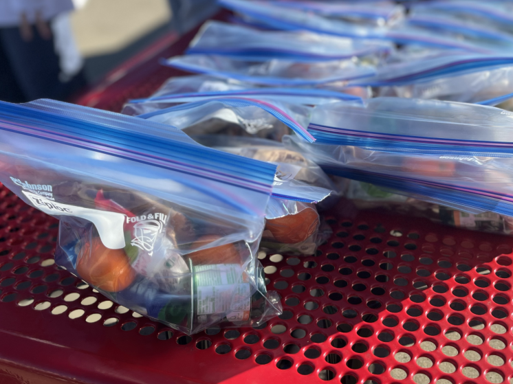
[request] depth from camera for the snack package in bag @ column 134, row 205
I need it in cm. No need to be exact. Just the number.
[reply] 69
[request] please estimate depth for the orange fruit in bag @ column 104, row 266
I need it in cm. No need to be exact. Just the number.
[reply] 70
[request] What's the distance to the spot at column 40, row 263 from the camera position? I need it in cm. No need to be exact. Just the number.
[reply] 75
[request] Give me the direct distance from the orange fruit in bag @ column 104, row 266 to the snack package in bag @ column 134, row 205. I need it in cm. No need to be exact. Just the number.
[reply] 6
[request] please estimate depth for the spot at column 446, row 275
I need it in cm. No need to be exact. Just the number.
[reply] 75
[request] Between the spot at column 186, row 242 and the spot at column 446, row 275, how far is it? I need it in cm. No need to be exact. Just the number.
[reply] 24
[request] Is it more than 50 cm from the camera to the spot at column 236, row 112? Yes or no?
[reply] yes
[request] what's the real distance the spot at column 40, row 263 to the spot at column 236, row 112
I need it in cm. No need to be exact. Just the number.
[reply] 23
